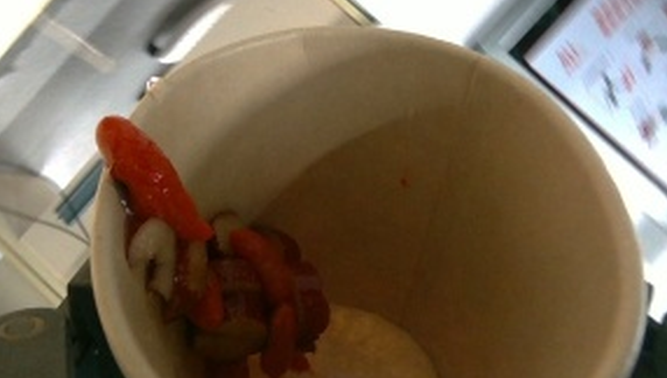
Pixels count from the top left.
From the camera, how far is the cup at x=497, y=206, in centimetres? 11 centimeters
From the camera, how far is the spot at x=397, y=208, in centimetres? 15 centimeters
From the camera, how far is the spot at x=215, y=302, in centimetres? 10 centimeters
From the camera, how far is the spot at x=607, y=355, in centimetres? 7 centimeters
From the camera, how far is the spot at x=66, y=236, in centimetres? 138 centimeters
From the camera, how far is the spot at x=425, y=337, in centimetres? 16 centimeters
